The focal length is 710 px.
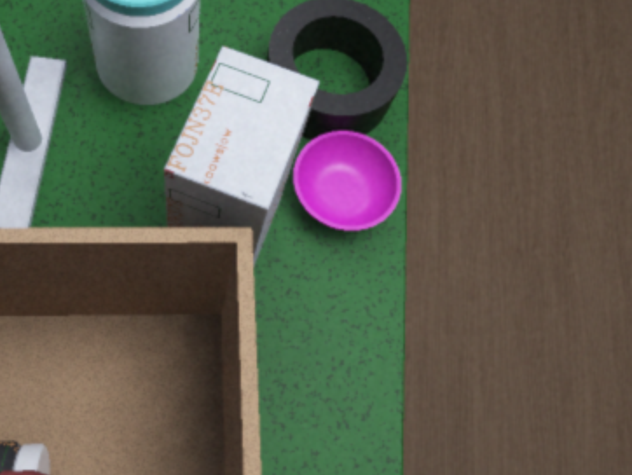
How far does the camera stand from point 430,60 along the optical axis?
1532 millimetres

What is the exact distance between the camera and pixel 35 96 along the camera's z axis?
1.846ft

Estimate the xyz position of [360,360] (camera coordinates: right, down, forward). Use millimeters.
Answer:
(33, 94, 549)

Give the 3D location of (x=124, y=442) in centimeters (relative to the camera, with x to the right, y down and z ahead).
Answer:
(-13.6, 14.6, 49.5)

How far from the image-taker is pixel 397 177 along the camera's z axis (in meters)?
0.577

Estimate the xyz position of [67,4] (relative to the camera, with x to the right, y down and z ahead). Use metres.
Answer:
(-0.225, -0.211, 0.611)

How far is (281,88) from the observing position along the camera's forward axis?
0.404m

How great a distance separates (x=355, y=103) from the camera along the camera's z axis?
570 mm

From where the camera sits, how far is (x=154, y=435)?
19.68 inches

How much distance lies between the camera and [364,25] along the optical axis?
598 millimetres

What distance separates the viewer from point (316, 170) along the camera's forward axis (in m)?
0.591

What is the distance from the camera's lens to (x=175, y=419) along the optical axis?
506mm
